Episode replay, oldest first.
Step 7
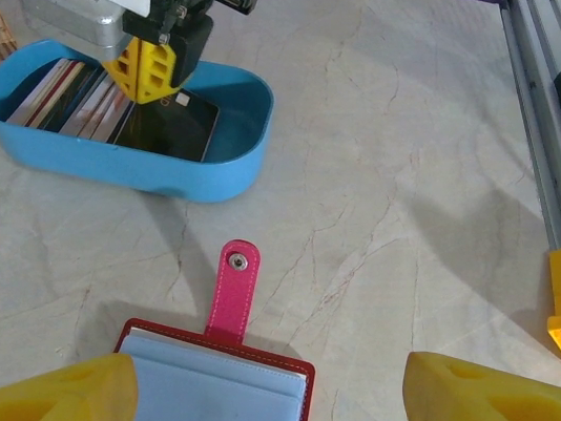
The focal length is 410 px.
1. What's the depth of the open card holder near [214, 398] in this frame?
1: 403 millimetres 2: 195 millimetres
2: 195 millimetres
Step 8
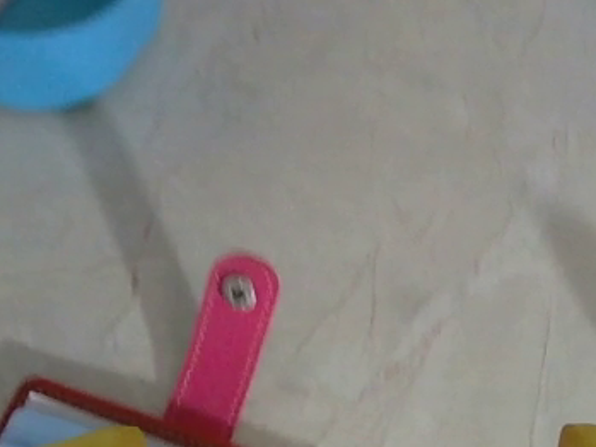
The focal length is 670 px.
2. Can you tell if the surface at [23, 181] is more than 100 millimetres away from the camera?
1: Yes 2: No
1: Yes
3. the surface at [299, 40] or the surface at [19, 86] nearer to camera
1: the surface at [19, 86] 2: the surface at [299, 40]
1: the surface at [19, 86]
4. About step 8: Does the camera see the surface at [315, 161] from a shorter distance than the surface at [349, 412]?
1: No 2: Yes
1: No
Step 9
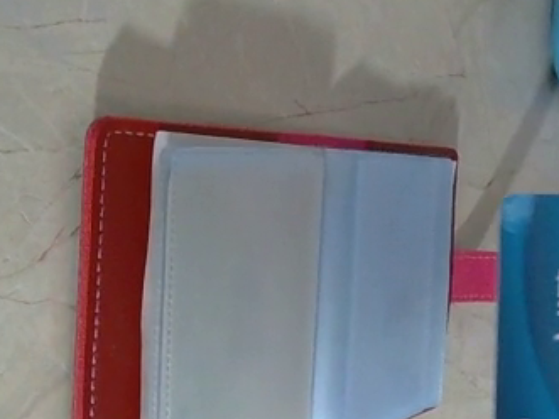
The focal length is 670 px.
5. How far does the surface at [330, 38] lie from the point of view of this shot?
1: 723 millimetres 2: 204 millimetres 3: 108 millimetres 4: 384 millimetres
2: 204 millimetres
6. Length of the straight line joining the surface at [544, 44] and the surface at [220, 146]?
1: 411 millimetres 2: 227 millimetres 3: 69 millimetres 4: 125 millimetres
2: 227 millimetres
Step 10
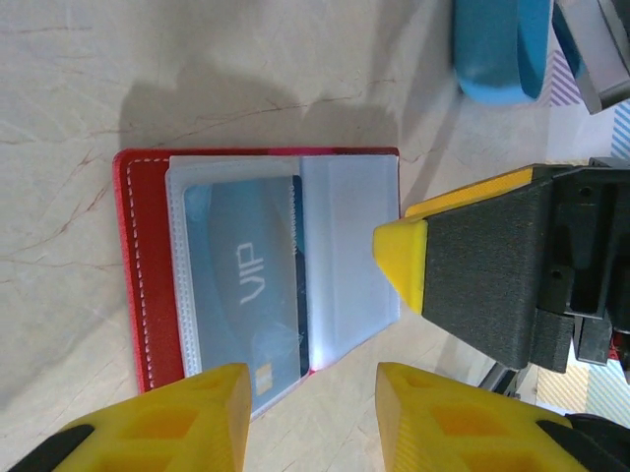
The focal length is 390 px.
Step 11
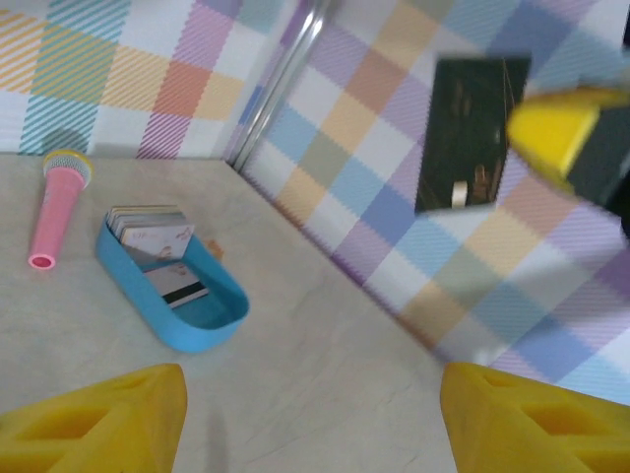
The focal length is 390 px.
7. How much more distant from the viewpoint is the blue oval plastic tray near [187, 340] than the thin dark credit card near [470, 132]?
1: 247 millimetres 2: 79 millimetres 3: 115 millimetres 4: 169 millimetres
4: 169 millimetres
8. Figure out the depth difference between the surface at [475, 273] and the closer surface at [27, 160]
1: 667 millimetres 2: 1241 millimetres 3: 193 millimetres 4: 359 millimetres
3: 193 millimetres
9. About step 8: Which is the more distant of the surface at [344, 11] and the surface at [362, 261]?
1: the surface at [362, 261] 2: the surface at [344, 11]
2: the surface at [344, 11]
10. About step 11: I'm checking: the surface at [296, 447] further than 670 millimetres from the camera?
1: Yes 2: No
2: No
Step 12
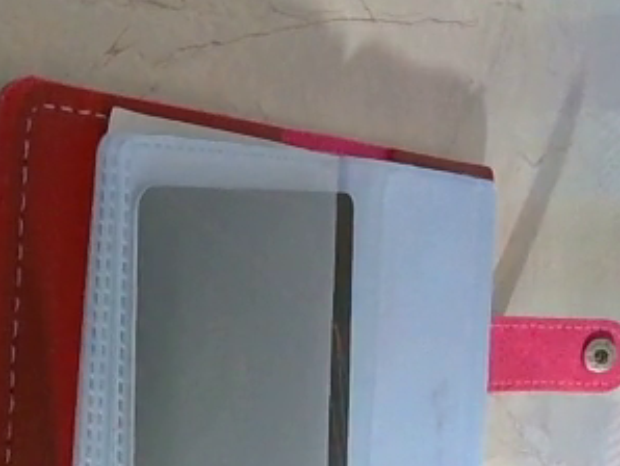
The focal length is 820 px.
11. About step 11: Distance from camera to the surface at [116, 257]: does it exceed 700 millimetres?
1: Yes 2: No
2: No
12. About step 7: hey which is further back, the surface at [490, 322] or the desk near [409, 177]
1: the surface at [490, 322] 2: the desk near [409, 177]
2: the desk near [409, 177]
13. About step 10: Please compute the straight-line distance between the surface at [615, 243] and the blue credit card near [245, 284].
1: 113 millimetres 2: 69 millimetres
1: 113 millimetres
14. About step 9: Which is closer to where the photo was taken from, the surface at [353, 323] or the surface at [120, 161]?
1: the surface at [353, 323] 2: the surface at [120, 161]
2: the surface at [120, 161]
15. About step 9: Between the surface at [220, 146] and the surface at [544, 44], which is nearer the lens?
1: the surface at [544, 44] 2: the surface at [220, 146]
2: the surface at [220, 146]
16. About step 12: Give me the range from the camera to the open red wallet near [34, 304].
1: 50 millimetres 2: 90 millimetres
2: 90 millimetres
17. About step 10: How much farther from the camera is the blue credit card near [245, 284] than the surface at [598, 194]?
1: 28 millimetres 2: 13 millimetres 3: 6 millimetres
1: 28 millimetres
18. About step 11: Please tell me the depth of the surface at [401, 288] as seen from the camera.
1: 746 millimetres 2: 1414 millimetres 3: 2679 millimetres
1: 746 millimetres
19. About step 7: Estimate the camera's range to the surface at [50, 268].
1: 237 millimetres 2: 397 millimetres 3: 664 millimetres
1: 237 millimetres
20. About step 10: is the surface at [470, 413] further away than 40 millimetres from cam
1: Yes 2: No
1: Yes
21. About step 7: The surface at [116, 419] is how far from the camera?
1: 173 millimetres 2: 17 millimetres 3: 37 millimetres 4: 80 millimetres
4: 80 millimetres
